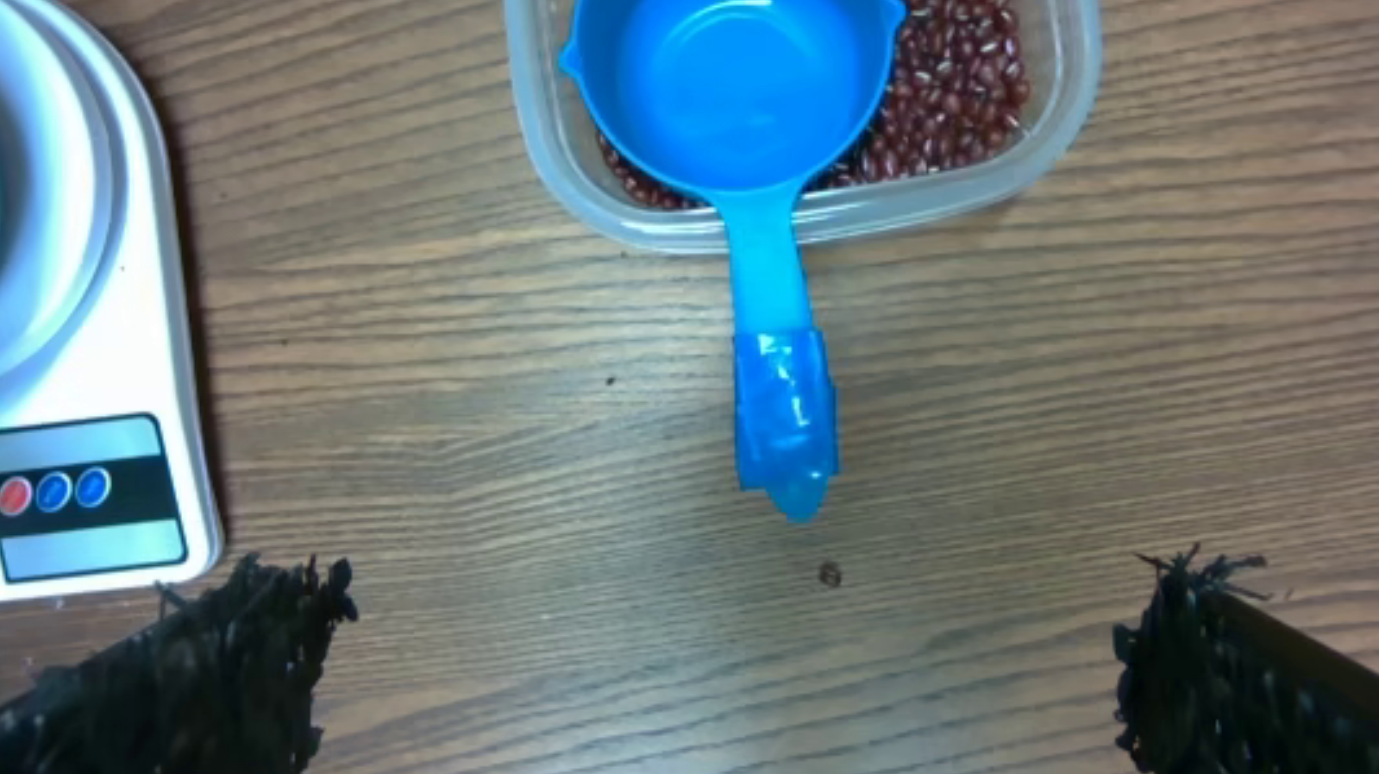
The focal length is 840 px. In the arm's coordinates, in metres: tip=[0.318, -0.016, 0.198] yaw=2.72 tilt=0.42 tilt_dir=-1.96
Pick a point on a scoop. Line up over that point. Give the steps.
Scoop: at (733, 60)
Going straight down, the gripper lands at: (746, 440)
Gap right in the image: about -0.006 m
Gap up in the image: about 0.113 m
Image right, in the arm's axes = (cos(yaw), sin(yaw)) = (cos(2.72), sin(2.72)) = (-0.912, 0.409)
Image up, in the arm's axes = (-sin(yaw), cos(yaw)) = (-0.409, -0.912)
Move = gap right * image right + gap up * image up = -0.006 * (-0.912, 0.409) + 0.113 * (-0.409, -0.912) = (-0.041, -0.106) m
New position = tip + move = (0.318, -0.016) + (-0.041, -0.106) = (0.277, -0.122) m
Length of the move = sqrt((-0.041)^2 + (-0.106)^2) = 0.114 m
Lined up before the move (within 0.02 m)? 0.114 >= 0.02, so no
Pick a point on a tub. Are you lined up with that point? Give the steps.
Tub: at (1054, 42)
Going straight down, the gripper lands at: (746, 440)
Gap right in the image: about 0.086 m
Gap up in the image: about 0.110 m
Image right, in the arm's axes = (cos(yaw), sin(yaw)) = (cos(2.72), sin(2.72)) = (-0.912, 0.409)
Image up, in the arm's axes = (-sin(yaw), cos(yaw)) = (-0.409, -0.912)
Move = gap right * image right + gap up * image up = 0.086 * (-0.912, 0.409) + 0.110 * (-0.409, -0.912) = (-0.123, -0.065) m
New position = tip + move = (0.318, -0.016) + (-0.123, -0.065) = (0.195, -0.081) m
Length of the move = sqrt((-0.123)^2 + (-0.065)^2) = 0.139 m
Lined up (within 0.02 m)? 0.139 >= 0.02, so no
